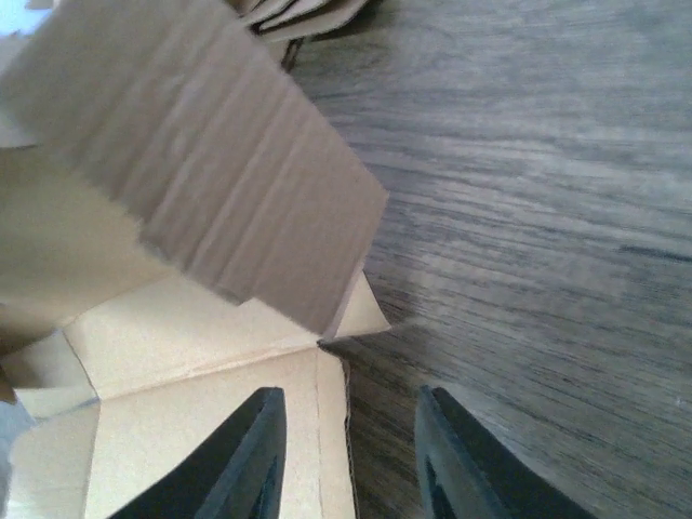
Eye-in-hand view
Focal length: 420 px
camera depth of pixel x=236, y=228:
0.091 meters.
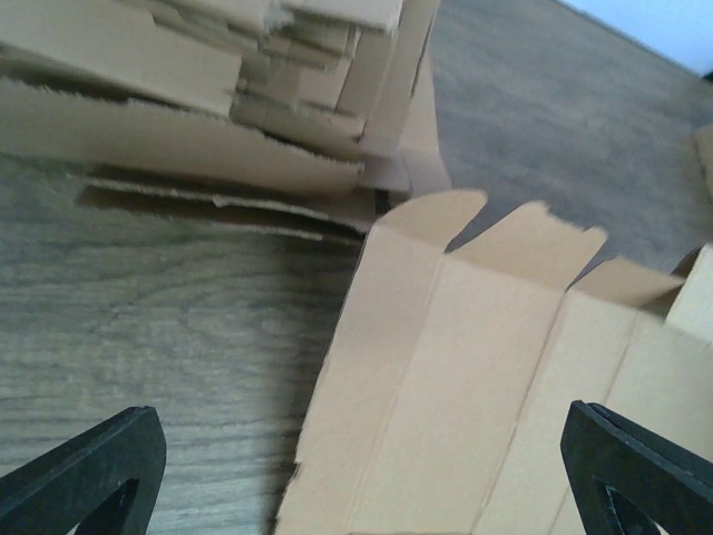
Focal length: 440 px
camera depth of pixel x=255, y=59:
0.202 meters.
